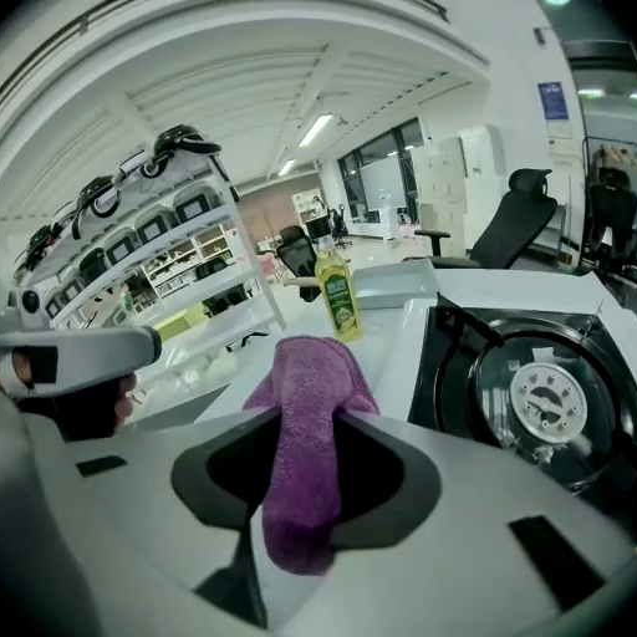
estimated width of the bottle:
4.7 cm
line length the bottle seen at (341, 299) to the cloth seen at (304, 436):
22.6 cm
